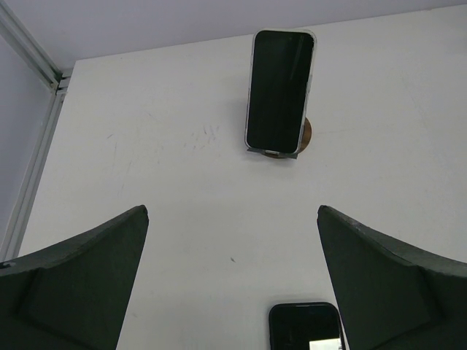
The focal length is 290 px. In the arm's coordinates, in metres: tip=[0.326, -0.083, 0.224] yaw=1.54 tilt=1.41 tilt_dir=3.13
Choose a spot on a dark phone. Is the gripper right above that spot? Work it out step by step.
Dark phone: pixel (280, 87)
Going straight down, the gripper lands at: (256, 285)
Gap right in the image ~ 0.042 m
Gap up in the image ~ 0.213 m
Image right, in the arm's axes = (cos(yaw), sin(yaw)) = (cos(1.54), sin(1.54)) = (0.031, 1.000)
Image up, in the arm's axes = (-sin(yaw), cos(yaw)) = (-1.000, 0.031)
Move = gap right * image right + gap up * image up = 0.042 * (0.031, 1.000) + 0.213 * (-1.000, 0.031) = (-0.212, 0.049) m
Target = tip + move = (0.326, -0.083) + (-0.212, 0.049) = (0.114, -0.034) m
Distance to move = sqrt((-0.212)**2 + 0.049**2) = 0.218 m
Lined up (within 0.02 m)? 0.218 >= 0.02, so no
